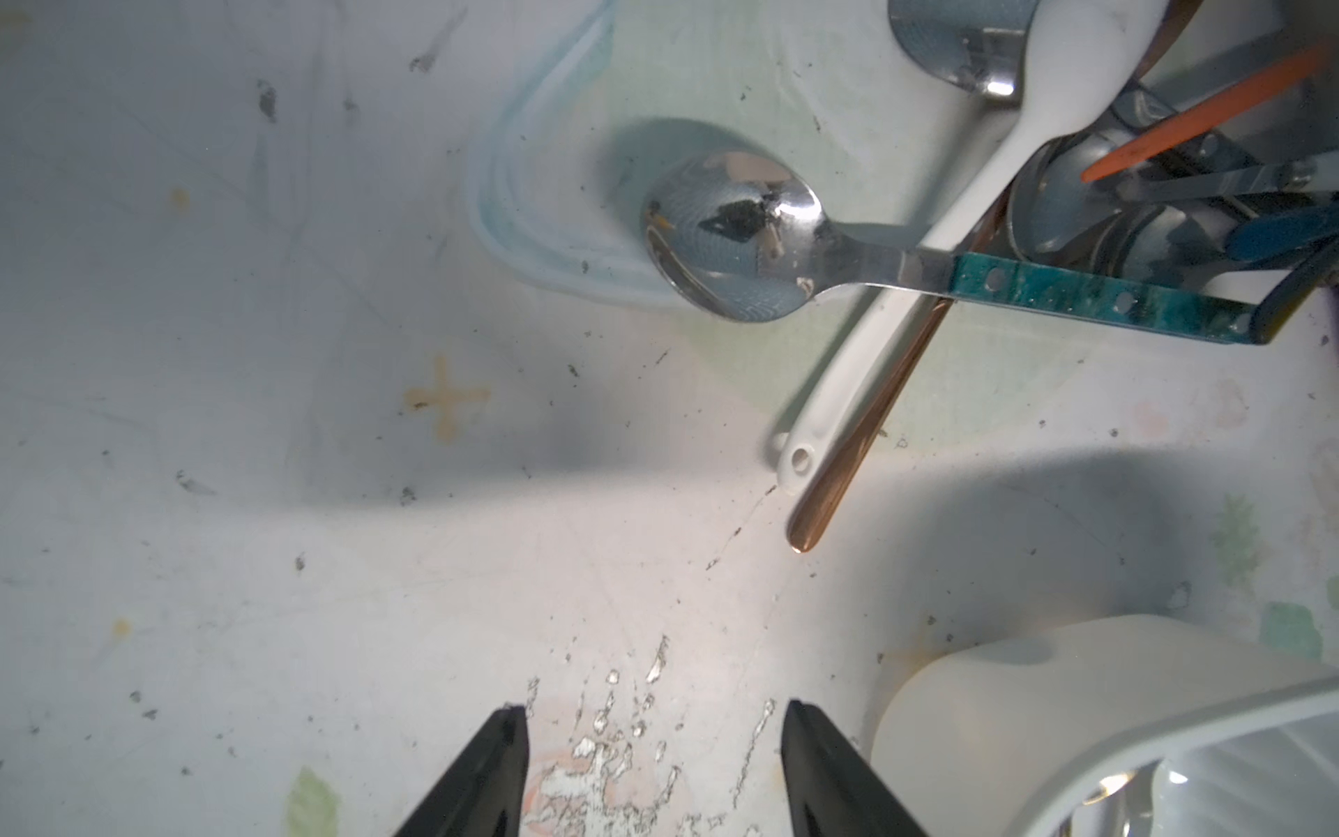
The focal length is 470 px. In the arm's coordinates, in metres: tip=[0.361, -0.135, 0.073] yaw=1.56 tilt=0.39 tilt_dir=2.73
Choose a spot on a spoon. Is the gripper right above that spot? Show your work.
Spoon: pixel (732, 243)
Where the gripper would land: (630, 578)
Gap right in the image: about 0.028 m
Gap up in the image: about 0.096 m
Image right, in the arm's axes = (cos(yaw), sin(yaw)) = (cos(1.56), sin(1.56)) = (0.011, 1.000)
Image up, in the arm's axes = (-sin(yaw), cos(yaw)) = (-1.000, 0.011)
Move = gap right * image right + gap up * image up = 0.028 * (0.011, 1.000) + 0.096 * (-1.000, 0.011) = (-0.096, 0.029) m
Goal = tip + move = (0.361, -0.135) + (-0.096, 0.029) = (0.265, -0.106) m
Length of the move = sqrt((-0.096)^2 + 0.029^2) = 0.100 m
Lined up (within 0.02 m)? 0.100 >= 0.02, so no
